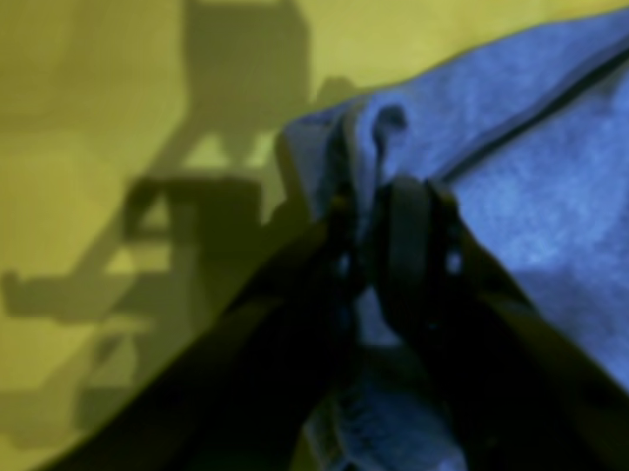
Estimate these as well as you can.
<question>How far does the camera sit from the point at (x=102, y=465)? Give it in cm.</question>
<answer>Approximately 5.5 centimeters</answer>
<question>depth from camera for the point at (x=91, y=109)
Give it in cm.</question>
<answer>Approximately 16.5 centimeters</answer>
<question>what depth is the point at (x=557, y=90) at
Give it in cm.</question>
<answer>Approximately 14.8 centimeters</answer>
<question>Based on this photo, what's the distance between the point at (x=91, y=109) and the point at (x=34, y=324)? Give it in cm.</question>
<answer>Approximately 7.3 centimeters</answer>
